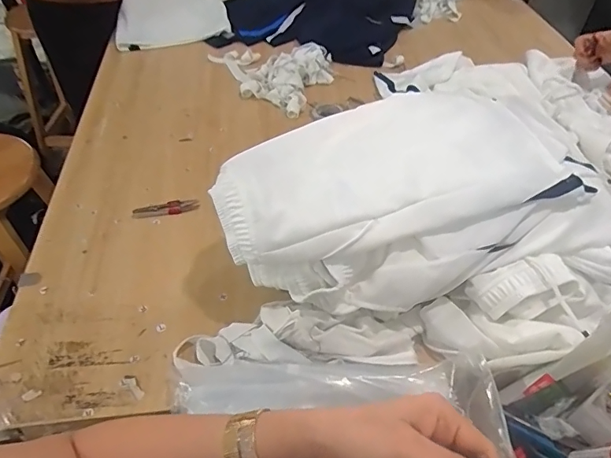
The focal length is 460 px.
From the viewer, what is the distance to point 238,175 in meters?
0.56

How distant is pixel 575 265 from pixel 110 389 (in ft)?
1.98

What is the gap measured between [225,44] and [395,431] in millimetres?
1053

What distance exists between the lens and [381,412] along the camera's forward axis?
11.52 inches

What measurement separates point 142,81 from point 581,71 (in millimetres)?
938

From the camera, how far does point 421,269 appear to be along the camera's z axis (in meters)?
0.54

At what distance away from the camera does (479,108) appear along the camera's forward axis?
671 millimetres

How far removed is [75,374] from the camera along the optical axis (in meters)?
0.54

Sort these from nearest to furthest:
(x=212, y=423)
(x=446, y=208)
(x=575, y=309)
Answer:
(x=212, y=423) → (x=446, y=208) → (x=575, y=309)

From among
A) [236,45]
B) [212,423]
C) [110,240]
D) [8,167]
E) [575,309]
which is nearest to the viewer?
[212,423]

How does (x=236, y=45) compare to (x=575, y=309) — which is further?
(x=236, y=45)

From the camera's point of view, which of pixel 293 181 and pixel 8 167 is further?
pixel 8 167

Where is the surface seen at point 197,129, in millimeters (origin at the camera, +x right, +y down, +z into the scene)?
(-208, -191, 878)

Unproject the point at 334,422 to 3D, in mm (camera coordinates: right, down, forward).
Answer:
(19, 127, 301)

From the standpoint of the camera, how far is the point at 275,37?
1.15 meters

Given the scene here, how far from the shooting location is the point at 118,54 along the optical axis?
1.07 meters

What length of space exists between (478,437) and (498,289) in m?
0.31

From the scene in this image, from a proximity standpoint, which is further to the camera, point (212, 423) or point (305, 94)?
point (305, 94)

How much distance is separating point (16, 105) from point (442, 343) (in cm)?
195.8

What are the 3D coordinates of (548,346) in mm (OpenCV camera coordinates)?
(272, 132, 513)

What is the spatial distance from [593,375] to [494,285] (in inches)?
5.42

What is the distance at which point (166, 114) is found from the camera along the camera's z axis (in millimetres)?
913

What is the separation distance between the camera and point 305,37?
115.2 centimetres
